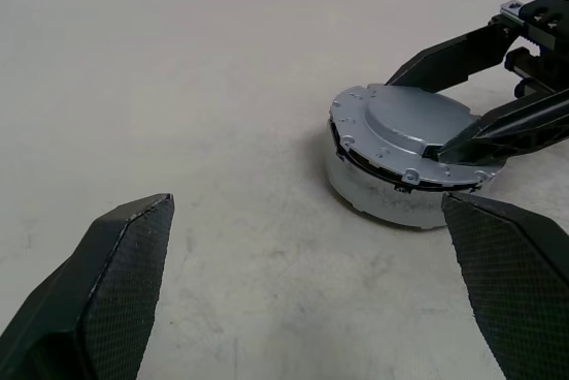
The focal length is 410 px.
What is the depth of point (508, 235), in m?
0.075
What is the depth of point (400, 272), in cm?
18.4
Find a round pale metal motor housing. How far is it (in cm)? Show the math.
Location: (382, 126)
Edge pixels: (330, 135), (491, 179)
Span in the image = sqrt((491 - 330)^2 + (179 - 135)^2) = 167 px
Physical span: about 7.5 cm
Distance from the camera = focal length * physical span / span in the image = 410 * 7.5 / 167 = 18.4 cm
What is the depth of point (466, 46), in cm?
20.9
